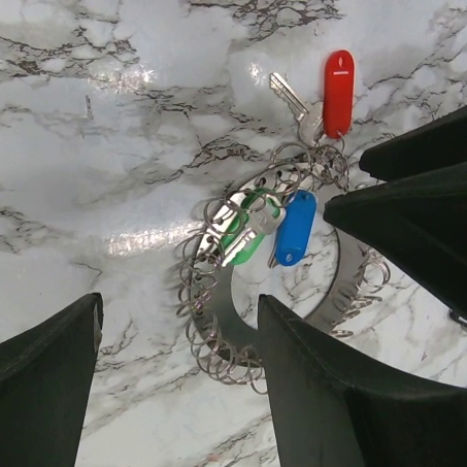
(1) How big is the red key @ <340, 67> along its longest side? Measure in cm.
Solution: roughly 4.8cm
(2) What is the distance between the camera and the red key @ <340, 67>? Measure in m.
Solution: roughly 0.228m
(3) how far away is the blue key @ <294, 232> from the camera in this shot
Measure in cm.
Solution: roughly 24.7cm
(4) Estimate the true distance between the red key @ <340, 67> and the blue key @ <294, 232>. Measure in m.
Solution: roughly 0.098m
